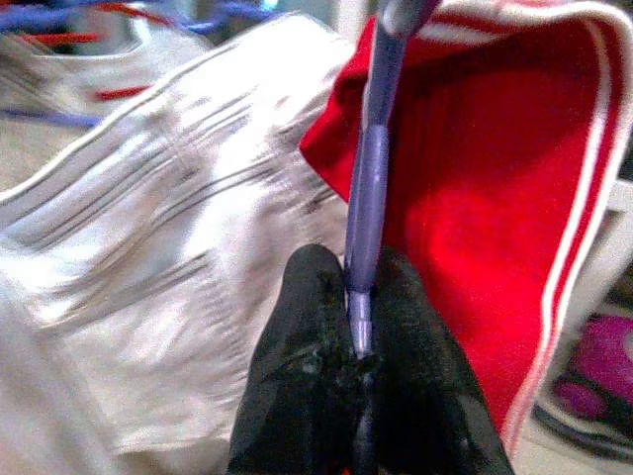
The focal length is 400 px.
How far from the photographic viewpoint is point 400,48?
0.223ft

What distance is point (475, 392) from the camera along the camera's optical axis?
0.194ft

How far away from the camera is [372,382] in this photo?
6.3 cm

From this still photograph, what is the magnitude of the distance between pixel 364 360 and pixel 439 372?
12 millimetres

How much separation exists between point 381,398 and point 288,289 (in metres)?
0.03

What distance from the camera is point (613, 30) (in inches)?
3.16

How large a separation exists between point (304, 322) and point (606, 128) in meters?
0.08

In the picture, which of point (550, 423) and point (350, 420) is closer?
point (350, 420)

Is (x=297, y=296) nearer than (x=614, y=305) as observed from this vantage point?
Yes

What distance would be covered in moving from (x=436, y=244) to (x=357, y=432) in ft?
0.24

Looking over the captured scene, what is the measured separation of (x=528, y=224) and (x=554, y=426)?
101.5 centimetres

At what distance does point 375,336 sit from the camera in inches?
2.73

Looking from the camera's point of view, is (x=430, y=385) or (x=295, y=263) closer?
(x=430, y=385)

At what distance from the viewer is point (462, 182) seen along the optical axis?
0.385 ft

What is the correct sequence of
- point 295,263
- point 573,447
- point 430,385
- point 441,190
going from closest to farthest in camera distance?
1. point 430,385
2. point 295,263
3. point 441,190
4. point 573,447

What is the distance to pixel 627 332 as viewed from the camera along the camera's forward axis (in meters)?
0.90

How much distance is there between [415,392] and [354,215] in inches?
1.37

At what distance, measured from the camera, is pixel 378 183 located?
7.7cm

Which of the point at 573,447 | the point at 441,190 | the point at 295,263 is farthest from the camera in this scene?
the point at 573,447

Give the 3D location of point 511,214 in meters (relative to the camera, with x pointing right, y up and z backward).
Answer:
(0.055, 0.005, -0.111)

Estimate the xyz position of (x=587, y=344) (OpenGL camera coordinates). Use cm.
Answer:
(63.7, -26.5, -93.1)

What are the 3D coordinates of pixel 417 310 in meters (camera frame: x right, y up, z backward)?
(0.018, -0.014, -0.069)

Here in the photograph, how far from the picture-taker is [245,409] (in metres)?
0.06
